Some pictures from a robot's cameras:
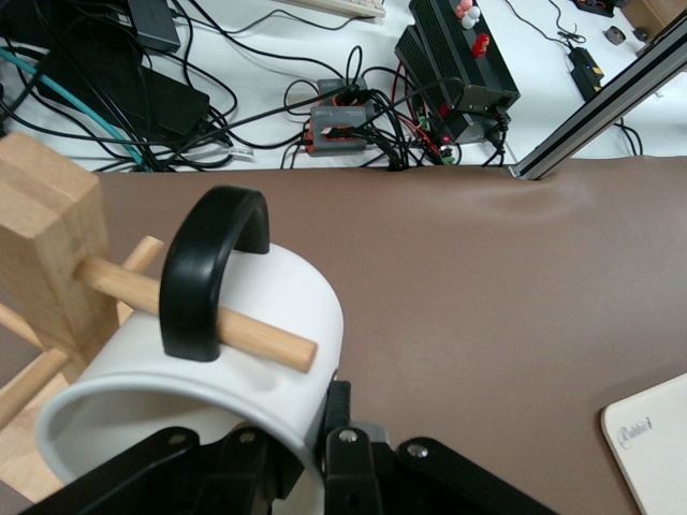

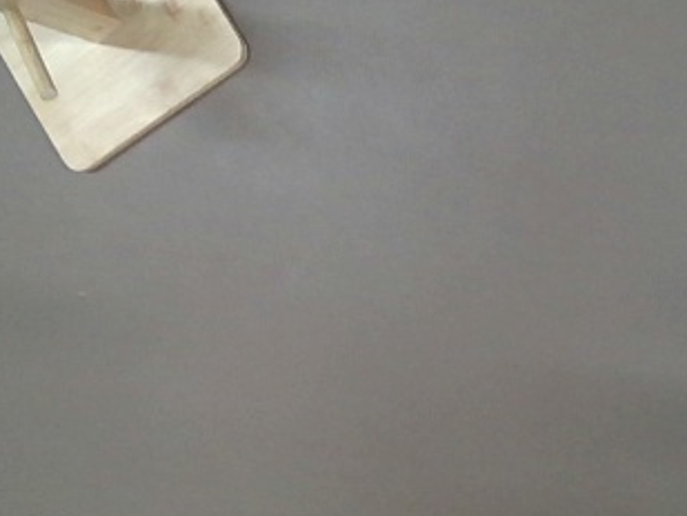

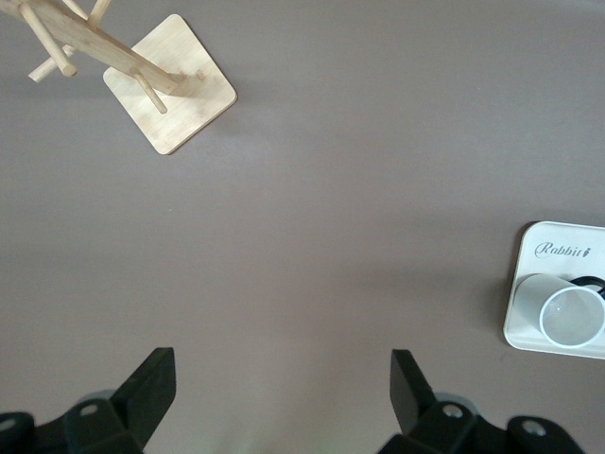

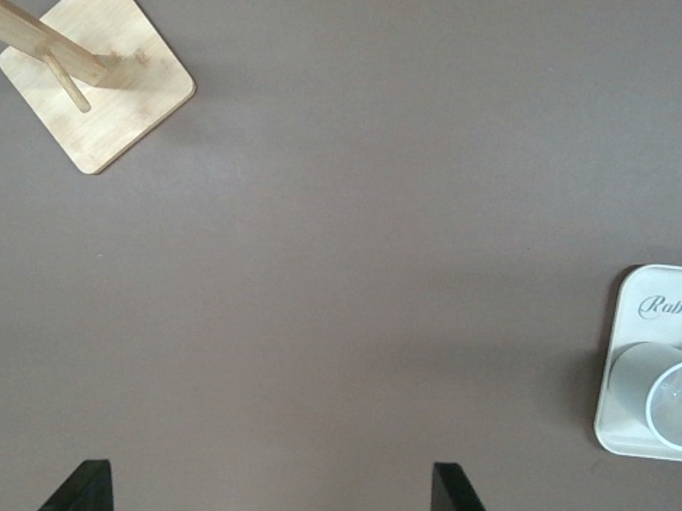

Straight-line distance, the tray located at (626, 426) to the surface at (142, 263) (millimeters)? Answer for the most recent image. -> 585 mm
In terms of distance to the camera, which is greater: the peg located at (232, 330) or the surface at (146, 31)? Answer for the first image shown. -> the surface at (146, 31)
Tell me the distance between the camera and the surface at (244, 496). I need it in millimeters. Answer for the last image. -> 635 mm
